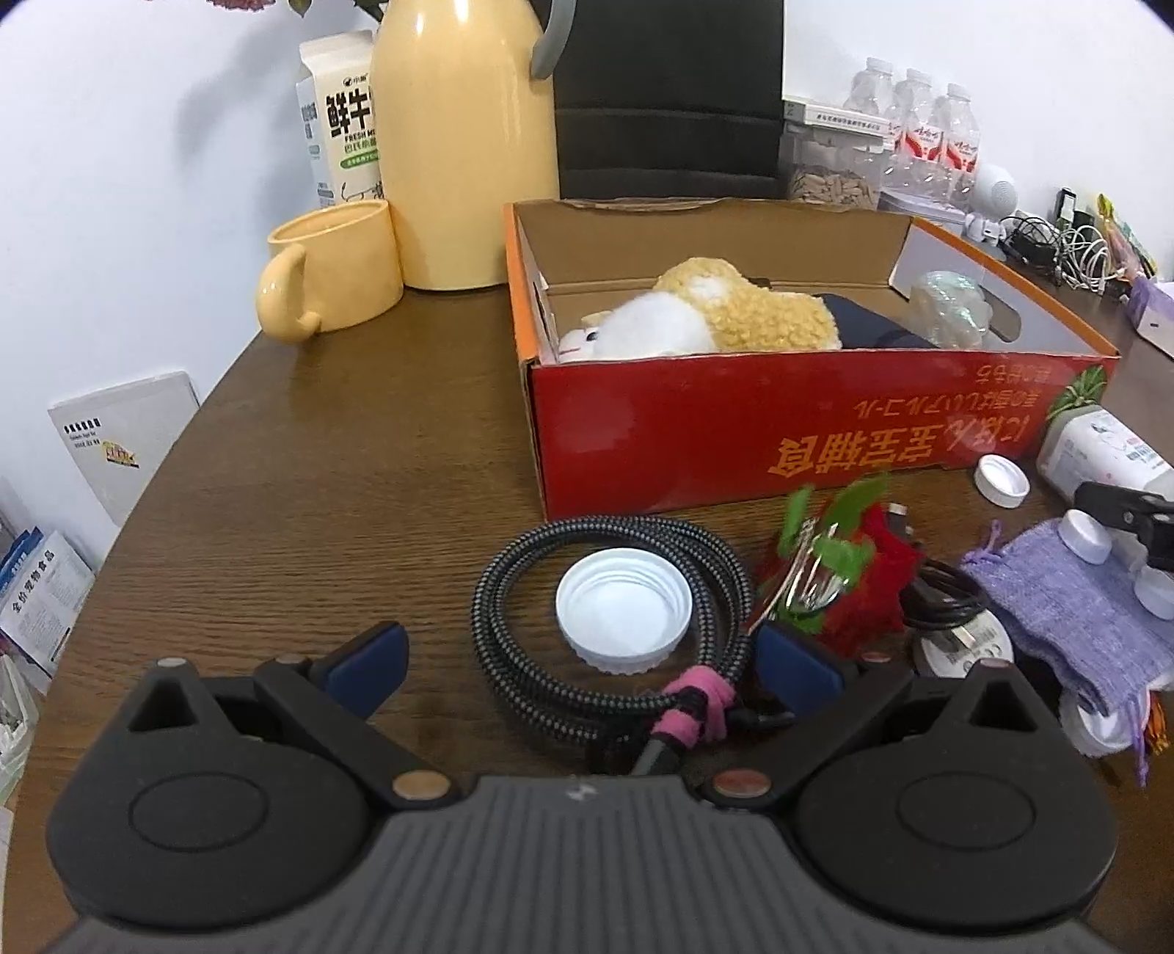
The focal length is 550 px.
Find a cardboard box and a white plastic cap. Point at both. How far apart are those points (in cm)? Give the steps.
Cardboard box: pixel (703, 428), depth ~ 18.2 cm
White plastic cap: pixel (621, 604), depth ~ 16.3 cm
Difference in the image plane ~ 6.2 cm
Depth difference = 18.2 - 16.3 = 1.9 cm
Total distance = sqrt(difference in the image plane**2 + depth difference**2) = sqrt(6.2**2 + 1.9**2) = 6.5 cm
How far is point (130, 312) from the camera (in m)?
0.60
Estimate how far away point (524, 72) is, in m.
0.29
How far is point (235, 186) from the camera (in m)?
0.51
